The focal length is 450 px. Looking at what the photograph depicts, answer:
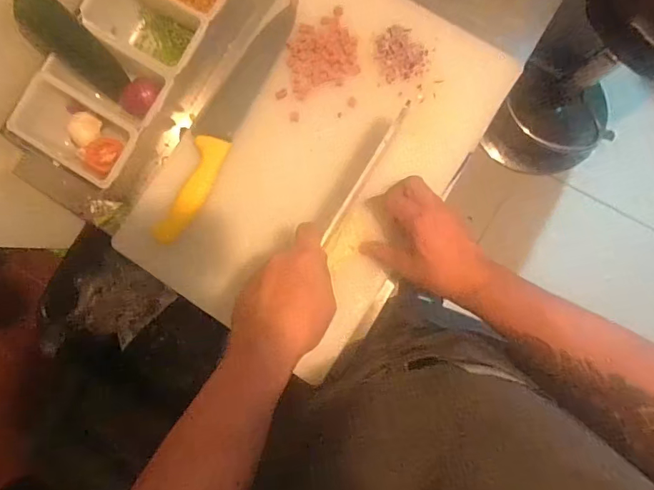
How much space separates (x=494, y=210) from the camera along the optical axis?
1287 mm

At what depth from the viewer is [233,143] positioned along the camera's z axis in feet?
1.66

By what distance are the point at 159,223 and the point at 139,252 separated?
0.04 metres

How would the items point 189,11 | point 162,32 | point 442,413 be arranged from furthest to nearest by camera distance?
point 162,32, point 189,11, point 442,413

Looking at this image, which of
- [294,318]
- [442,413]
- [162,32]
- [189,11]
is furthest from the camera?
[162,32]

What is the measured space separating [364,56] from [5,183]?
536 millimetres

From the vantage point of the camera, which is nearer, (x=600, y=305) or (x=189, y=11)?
(x=189, y=11)

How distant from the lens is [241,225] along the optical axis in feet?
1.69

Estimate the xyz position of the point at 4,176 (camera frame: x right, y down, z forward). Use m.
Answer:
(-0.466, -0.099, 0.596)

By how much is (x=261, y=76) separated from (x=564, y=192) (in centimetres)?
104.5

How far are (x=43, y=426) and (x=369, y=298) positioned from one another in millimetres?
1055

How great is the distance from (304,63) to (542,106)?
2.911 feet

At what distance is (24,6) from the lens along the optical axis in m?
0.38

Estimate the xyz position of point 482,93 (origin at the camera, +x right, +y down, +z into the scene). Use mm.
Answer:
(179, -178, 532)

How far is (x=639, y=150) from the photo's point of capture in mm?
1290

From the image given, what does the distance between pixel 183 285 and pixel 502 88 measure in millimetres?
436

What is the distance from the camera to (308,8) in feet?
1.70

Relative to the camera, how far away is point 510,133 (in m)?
1.25

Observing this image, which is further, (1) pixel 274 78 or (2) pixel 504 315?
(1) pixel 274 78

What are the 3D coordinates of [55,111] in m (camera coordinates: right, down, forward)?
(-0.310, -0.153, 0.472)

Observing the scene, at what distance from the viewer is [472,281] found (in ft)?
1.44

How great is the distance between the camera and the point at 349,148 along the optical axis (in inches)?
20.72

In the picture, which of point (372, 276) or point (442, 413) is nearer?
point (442, 413)
